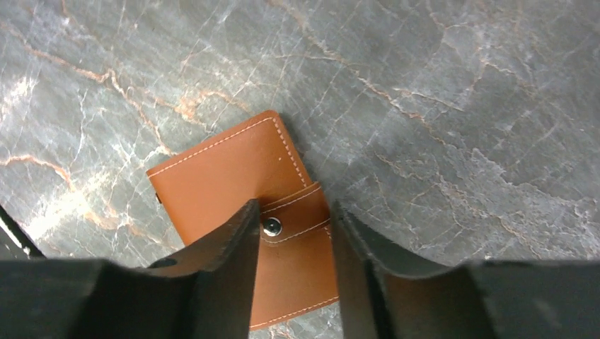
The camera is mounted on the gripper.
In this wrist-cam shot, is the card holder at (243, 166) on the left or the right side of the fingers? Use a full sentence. The side of the gripper that the card holder at (243, 166) is on is the left.
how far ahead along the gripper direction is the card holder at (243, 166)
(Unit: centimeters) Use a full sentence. The forward distance from the fingertips along the gripper's pointing direction to the card holder at (243, 166) is 1.4 centimeters.
